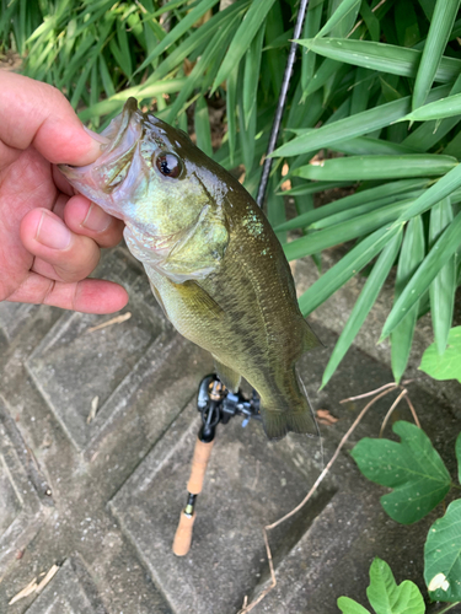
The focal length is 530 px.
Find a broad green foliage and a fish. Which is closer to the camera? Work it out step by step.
Broad green foliage: at (405, 472), depth ≈ 50.0 cm
Fish: at (207, 258), depth ≈ 37.0 cm
Depths: 37.0 < 50.0
Closer to the camera: fish
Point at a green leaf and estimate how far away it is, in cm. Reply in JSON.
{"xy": [353, 125], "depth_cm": 44.3}
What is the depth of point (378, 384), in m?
0.61
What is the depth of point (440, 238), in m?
0.46
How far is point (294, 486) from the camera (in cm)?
60.5
